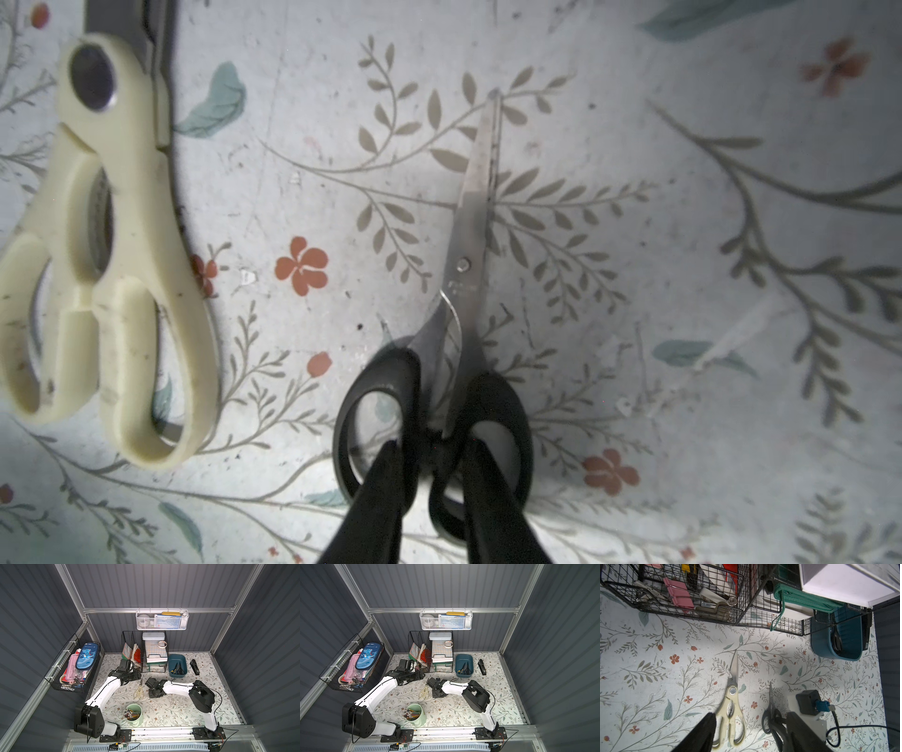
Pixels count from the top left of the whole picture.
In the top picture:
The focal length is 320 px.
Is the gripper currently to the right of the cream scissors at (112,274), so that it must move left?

Yes.

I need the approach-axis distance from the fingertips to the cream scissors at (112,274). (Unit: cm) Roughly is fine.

2

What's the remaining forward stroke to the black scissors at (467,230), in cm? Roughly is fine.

2

